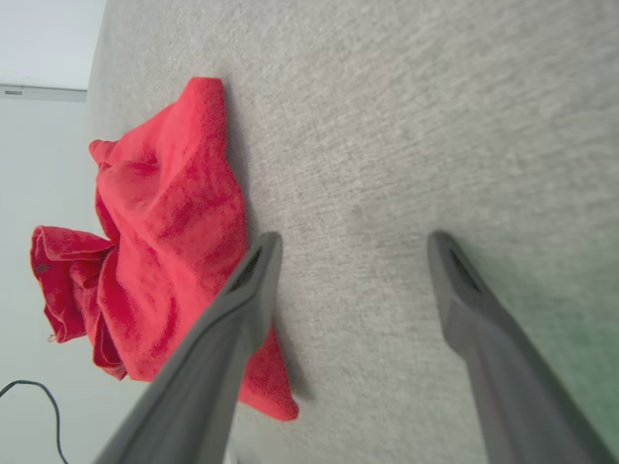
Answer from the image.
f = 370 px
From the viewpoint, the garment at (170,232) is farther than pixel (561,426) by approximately 115 mm.
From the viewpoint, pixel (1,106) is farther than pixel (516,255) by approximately 805 mm.
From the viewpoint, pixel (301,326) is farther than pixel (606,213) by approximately 90 mm.
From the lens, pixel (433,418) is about 111 mm away.
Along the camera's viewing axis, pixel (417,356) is 110 mm out.
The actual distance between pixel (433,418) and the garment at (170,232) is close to 128 mm.
